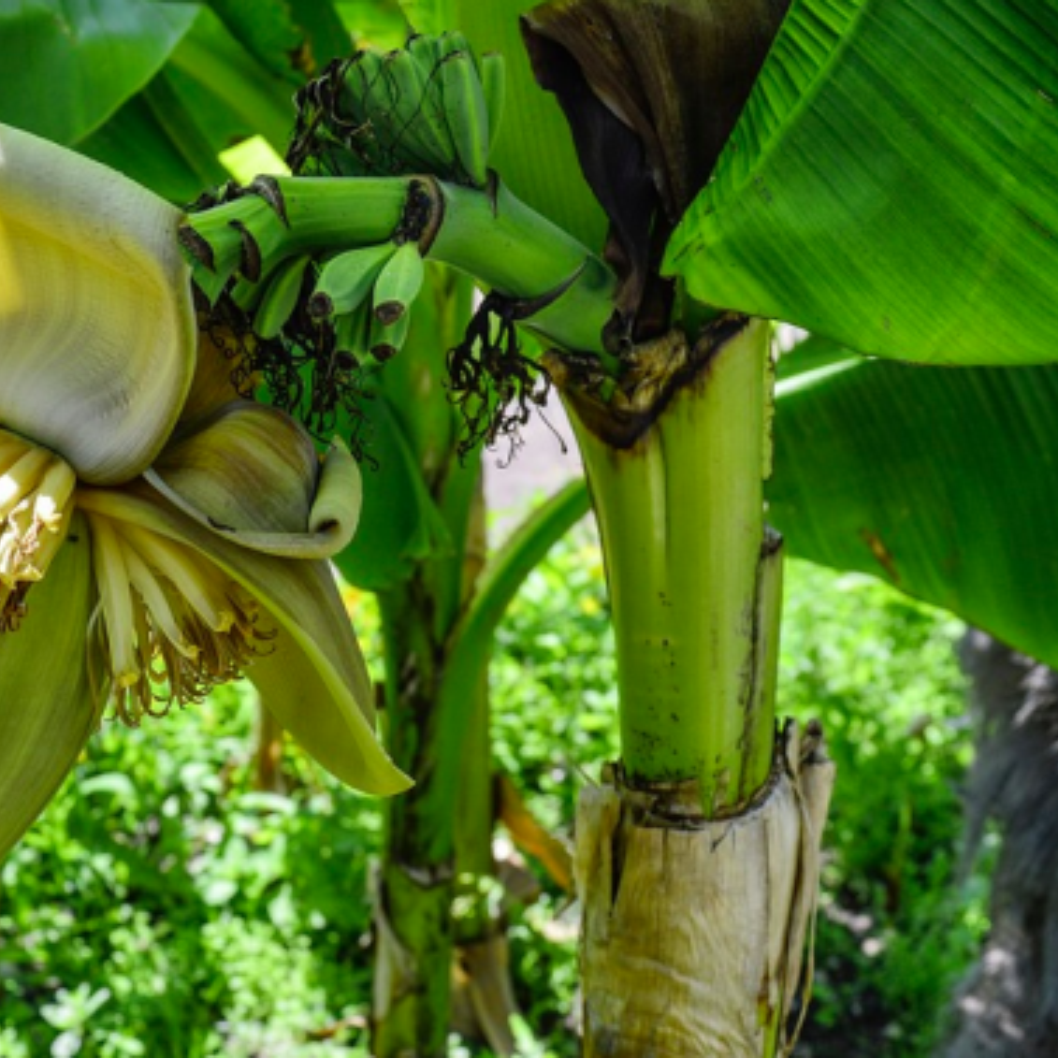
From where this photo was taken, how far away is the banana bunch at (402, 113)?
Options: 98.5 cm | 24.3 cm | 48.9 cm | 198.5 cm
98.5 cm
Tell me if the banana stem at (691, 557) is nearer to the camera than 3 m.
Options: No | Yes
Yes
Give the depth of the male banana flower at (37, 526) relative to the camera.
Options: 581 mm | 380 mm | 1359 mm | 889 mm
889 mm
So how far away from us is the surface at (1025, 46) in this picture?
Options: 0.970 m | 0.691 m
0.970 m
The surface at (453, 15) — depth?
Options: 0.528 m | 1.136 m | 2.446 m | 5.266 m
1.136 m
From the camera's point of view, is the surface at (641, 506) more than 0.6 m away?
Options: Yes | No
Yes
